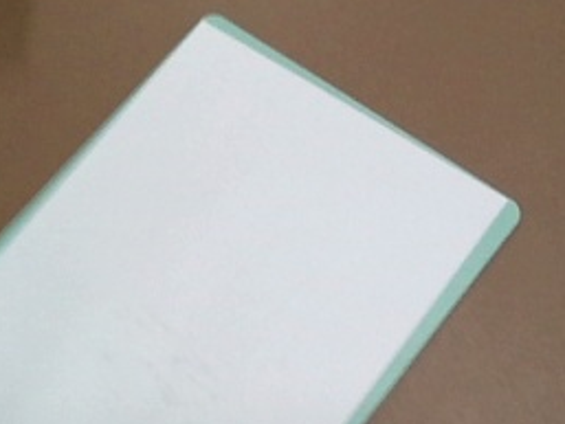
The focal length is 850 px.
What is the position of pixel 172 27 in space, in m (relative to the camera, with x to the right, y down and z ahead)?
(-0.066, -0.111, 0.517)

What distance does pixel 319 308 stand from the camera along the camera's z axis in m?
0.429

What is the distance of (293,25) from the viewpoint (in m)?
0.502

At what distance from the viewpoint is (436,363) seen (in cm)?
40.9

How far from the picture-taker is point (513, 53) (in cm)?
47.0

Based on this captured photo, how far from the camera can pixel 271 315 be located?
43.1 cm

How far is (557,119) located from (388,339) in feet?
0.492

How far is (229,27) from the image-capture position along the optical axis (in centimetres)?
50.8

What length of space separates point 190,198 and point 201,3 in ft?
0.429

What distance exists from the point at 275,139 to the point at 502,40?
5.45 inches

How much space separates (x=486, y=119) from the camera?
0.457 metres

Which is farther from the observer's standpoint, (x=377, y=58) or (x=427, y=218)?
(x=377, y=58)

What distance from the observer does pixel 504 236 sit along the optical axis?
1.402ft

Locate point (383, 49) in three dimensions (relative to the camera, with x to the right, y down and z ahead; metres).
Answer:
(0.058, -0.092, 0.485)

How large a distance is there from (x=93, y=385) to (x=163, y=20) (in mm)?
223

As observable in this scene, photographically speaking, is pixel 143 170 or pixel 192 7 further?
pixel 192 7

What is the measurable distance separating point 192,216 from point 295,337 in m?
0.089

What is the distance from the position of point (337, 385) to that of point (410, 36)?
204 mm

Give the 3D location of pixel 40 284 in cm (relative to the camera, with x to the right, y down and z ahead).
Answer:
(-13.0, 3.9, 46.1)

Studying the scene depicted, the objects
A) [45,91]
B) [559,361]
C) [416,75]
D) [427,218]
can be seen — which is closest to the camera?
[559,361]

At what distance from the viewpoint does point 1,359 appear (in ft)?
1.469

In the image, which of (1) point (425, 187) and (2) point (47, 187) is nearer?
(1) point (425, 187)

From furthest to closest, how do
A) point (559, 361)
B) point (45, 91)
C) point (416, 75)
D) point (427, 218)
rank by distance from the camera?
point (45, 91), point (416, 75), point (427, 218), point (559, 361)
